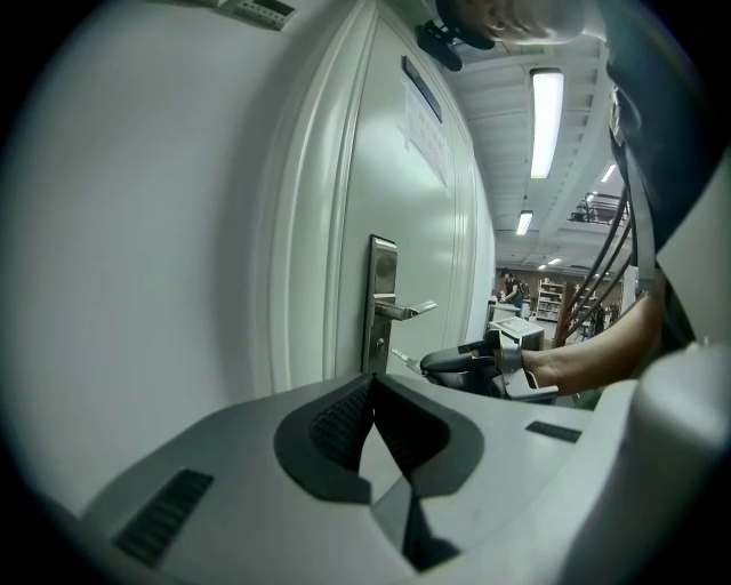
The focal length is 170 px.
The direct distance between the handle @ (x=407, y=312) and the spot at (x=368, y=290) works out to 7.5 centimeters.
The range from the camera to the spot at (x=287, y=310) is 16.4 centimeters.
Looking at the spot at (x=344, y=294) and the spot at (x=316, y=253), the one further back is the spot at (x=344, y=294).
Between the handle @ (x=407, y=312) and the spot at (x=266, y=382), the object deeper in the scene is the handle @ (x=407, y=312).
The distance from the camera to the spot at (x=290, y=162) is 13.9 centimeters.
